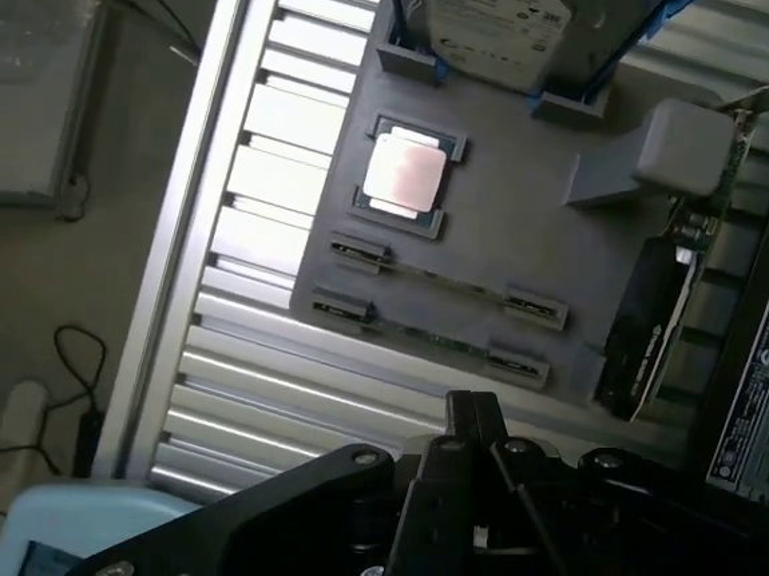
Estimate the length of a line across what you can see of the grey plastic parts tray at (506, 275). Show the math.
Actual size ≈ 16.7 cm
Edge pixels: (451, 365), (530, 106)
Apparent size = √((530 − 451)² + (365 − 106)²) = 271 px
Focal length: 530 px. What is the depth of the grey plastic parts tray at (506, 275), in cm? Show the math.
Distance = focal length × actual size ÷ apparent size = 530 × 16.7 ÷ 271 = 32.7 cm
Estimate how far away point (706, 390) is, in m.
0.321
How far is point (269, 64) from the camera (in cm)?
32.9
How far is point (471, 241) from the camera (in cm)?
32.1
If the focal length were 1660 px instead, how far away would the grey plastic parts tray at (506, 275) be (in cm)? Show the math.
Distance = focal length × actual size ÷ apparent size = 1660 × 16.7 ÷ 271 = 102.3 cm
